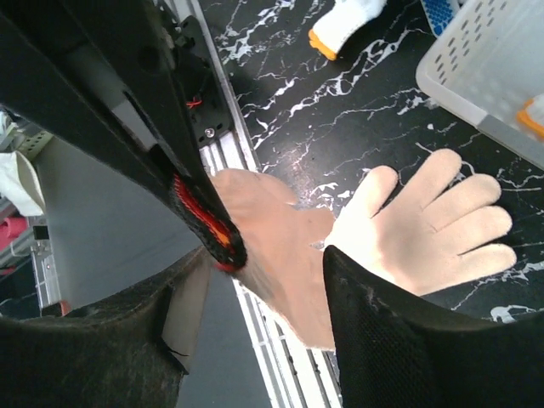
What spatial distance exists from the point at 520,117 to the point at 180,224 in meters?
0.422

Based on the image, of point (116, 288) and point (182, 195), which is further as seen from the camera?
point (116, 288)

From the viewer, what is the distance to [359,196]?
36.4 centimetres

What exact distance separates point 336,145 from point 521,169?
178mm

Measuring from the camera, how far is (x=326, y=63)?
393 mm

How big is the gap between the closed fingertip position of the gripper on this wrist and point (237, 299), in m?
0.313

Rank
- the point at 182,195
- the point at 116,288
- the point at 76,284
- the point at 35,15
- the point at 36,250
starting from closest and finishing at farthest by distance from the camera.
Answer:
the point at 35,15 < the point at 182,195 < the point at 116,288 < the point at 76,284 < the point at 36,250

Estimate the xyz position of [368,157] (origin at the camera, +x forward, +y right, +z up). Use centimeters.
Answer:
(36.4, 10.5, 5.5)

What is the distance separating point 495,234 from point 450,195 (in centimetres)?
5.0

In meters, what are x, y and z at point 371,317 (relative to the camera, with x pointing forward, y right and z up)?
(0.080, 0.024, -0.026)

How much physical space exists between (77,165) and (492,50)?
676 millimetres

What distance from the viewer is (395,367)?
0.065 meters

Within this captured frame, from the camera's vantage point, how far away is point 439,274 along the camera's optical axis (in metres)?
0.318

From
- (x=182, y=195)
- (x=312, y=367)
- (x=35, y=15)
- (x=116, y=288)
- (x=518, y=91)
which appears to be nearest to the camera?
(x=35, y=15)

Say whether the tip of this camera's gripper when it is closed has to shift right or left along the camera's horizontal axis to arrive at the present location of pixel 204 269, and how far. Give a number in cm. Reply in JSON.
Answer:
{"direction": "left", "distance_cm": 2.5}

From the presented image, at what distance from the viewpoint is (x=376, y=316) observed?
0.250 ft

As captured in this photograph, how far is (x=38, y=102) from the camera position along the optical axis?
94mm

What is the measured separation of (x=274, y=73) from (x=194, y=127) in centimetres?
14.0

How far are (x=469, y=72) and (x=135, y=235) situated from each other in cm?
50.5

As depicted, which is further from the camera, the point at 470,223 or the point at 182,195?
the point at 470,223

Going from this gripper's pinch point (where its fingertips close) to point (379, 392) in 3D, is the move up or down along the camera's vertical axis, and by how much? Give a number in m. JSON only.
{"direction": "down", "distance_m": 0.022}

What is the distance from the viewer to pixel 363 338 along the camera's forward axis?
0.087m

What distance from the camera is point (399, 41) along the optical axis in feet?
1.154

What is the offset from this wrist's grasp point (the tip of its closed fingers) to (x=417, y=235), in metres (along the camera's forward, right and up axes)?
(0.182, 0.147, -0.009)

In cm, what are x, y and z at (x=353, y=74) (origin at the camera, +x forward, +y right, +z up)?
(37.6, 9.1, 15.1)

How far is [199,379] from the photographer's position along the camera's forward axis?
0.470 metres

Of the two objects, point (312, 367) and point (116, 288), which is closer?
point (312, 367)
